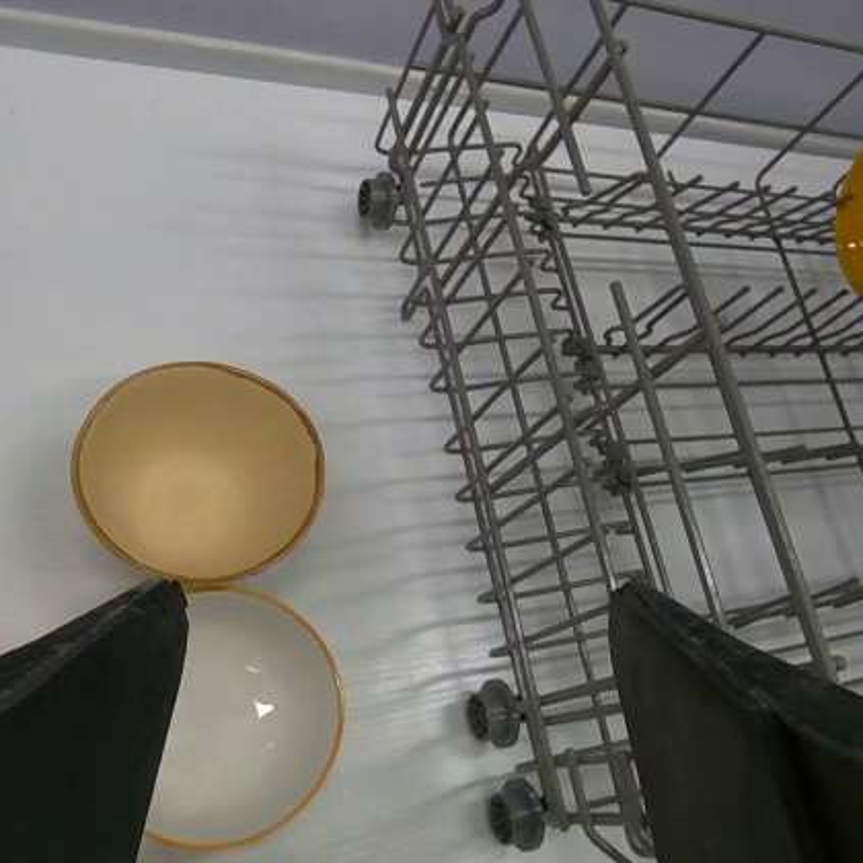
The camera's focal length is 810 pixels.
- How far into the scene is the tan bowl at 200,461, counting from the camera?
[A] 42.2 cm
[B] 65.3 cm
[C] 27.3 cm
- [A] 42.2 cm
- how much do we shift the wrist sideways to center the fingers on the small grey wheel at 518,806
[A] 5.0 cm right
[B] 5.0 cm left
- [A] 5.0 cm right
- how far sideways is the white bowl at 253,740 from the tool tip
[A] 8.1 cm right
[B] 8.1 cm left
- [B] 8.1 cm left
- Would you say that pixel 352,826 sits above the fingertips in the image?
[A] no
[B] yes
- [A] no
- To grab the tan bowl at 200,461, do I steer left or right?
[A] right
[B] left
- [B] left
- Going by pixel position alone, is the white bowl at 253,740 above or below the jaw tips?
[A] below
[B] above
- [A] below
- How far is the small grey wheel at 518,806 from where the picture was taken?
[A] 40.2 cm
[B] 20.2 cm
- [A] 40.2 cm
